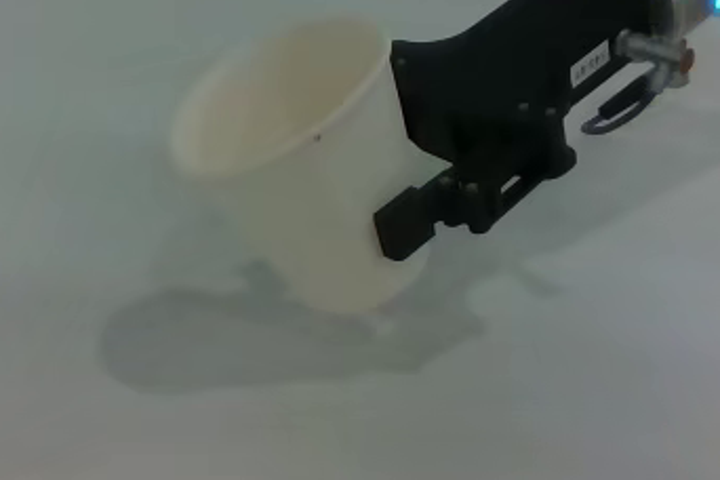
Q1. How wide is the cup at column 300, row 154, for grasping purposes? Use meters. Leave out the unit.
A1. 0.066

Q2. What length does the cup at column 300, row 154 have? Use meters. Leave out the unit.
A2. 0.098

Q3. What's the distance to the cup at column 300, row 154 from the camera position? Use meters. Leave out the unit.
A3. 0.386

